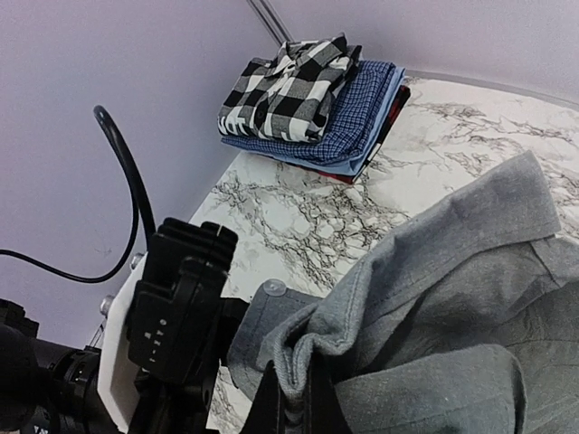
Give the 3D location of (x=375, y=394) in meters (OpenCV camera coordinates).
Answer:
(0.039, 0.075, 0.110)

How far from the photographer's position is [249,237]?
0.510 metres

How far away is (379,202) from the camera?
0.419 meters

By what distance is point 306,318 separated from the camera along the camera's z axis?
0.115 metres

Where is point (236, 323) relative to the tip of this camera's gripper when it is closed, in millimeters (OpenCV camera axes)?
(-25, 5, 63)

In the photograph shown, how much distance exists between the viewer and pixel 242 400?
36.7 centimetres

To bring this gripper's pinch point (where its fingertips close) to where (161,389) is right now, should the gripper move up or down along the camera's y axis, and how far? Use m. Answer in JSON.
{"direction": "down", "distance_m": 0.026}

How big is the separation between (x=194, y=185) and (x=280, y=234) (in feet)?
0.921

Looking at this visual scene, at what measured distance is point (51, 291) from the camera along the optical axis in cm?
51.0

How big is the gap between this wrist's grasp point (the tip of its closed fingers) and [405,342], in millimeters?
100

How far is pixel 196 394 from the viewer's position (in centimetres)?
12.0

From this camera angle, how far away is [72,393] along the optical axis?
0.111m

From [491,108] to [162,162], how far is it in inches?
23.93

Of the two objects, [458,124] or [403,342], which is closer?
[403,342]

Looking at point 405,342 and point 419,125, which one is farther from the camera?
point 419,125

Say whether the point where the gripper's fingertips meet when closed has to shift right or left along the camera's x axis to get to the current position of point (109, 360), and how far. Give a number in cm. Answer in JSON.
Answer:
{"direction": "left", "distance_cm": 6.0}

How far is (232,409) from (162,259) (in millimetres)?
387

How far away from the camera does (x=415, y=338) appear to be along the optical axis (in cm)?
16.3

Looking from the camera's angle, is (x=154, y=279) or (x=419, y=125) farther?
(x=419, y=125)

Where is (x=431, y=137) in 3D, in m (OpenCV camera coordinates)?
(0.225, -0.115, 0.423)

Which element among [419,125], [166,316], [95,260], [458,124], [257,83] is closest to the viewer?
[166,316]

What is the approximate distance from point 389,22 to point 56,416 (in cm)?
64.6

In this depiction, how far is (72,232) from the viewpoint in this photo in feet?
1.665

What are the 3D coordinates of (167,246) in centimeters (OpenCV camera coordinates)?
(-3.1, 0.9, 8.1)

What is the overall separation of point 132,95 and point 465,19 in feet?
1.923

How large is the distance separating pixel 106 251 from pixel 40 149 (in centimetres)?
24.7

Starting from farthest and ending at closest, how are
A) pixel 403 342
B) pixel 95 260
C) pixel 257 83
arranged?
1. pixel 95 260
2. pixel 257 83
3. pixel 403 342
